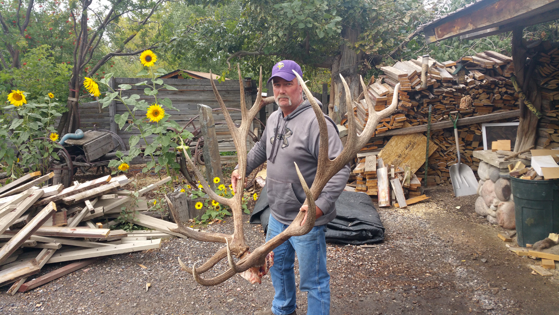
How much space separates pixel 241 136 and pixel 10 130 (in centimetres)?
733

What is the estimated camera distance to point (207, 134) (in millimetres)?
5098

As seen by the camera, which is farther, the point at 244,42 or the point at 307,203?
the point at 244,42

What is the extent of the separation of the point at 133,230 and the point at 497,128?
20.2ft

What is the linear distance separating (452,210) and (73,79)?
28.3 feet

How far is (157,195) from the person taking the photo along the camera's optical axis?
5.67 metres

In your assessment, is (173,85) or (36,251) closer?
(36,251)

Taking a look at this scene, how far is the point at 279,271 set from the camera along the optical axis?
7.84ft

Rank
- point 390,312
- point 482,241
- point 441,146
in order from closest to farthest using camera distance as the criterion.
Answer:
point 390,312
point 482,241
point 441,146

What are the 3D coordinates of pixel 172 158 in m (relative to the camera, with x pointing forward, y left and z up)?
(4.57, 1.42, -0.01)

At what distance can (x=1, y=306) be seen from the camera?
9.75 feet

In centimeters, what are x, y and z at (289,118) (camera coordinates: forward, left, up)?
(229, -7, 26)

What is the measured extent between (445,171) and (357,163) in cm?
161

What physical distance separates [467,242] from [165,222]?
3.72 metres

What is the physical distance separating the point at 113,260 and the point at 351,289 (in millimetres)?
2512

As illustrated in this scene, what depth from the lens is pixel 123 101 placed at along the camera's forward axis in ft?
13.7

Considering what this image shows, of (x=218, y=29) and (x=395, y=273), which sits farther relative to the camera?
(x=218, y=29)

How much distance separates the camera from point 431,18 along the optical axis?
7781 millimetres

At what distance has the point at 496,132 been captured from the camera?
6133 millimetres

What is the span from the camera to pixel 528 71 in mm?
5109

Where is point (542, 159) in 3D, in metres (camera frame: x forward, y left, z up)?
(3.88, -2.97, -0.02)

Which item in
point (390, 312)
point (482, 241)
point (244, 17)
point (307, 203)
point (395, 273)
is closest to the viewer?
point (307, 203)

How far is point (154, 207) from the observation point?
182 inches
